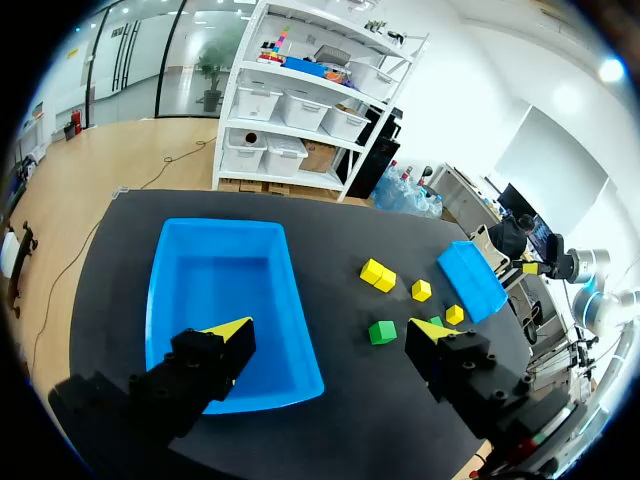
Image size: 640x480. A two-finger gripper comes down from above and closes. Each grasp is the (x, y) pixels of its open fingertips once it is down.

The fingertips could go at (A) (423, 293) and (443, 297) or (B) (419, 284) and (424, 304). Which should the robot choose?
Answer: B

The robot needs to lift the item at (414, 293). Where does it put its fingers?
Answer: [[414, 278], [421, 307]]

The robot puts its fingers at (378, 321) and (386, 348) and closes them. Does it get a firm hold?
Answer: Yes

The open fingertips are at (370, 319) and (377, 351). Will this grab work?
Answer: Yes

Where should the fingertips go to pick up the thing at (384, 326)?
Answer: [[377, 319], [381, 350]]

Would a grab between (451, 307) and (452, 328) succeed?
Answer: Yes

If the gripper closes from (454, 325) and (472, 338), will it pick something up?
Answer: No

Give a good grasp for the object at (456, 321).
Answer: [[449, 306], [454, 329]]

